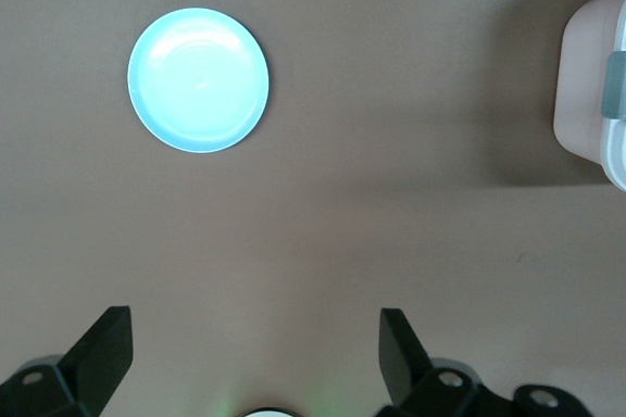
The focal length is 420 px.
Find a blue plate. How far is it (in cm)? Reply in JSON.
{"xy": [197, 65], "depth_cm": 55.3}
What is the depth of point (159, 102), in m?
0.57
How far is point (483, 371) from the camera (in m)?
0.66
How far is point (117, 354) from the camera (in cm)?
13.9
